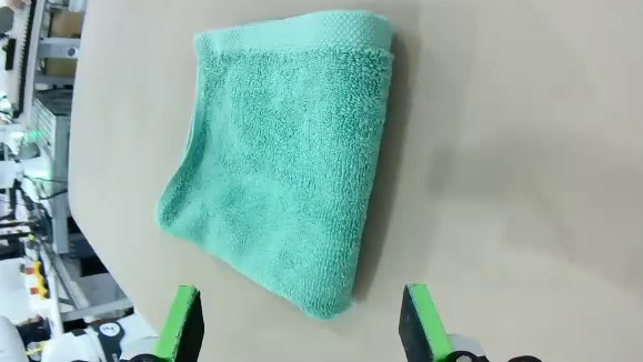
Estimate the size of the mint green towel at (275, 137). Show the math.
Actual size ≈ 16.6 cm
Edges: (249, 277), (298, 16)
Size in the image = √((298 − 249)² + (277 − 16)²) = 266 px
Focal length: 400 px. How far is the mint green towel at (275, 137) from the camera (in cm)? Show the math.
Distance = focal length × actual size / size in the image = 400 × 16.6 / 266 = 25.0 cm
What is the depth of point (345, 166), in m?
0.20
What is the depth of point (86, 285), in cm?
204.0
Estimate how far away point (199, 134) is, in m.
0.31
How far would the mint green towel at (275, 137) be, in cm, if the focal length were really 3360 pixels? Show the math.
Distance = focal length × actual size / size in the image = 3360 × 16.6 / 266 = 209.7 cm
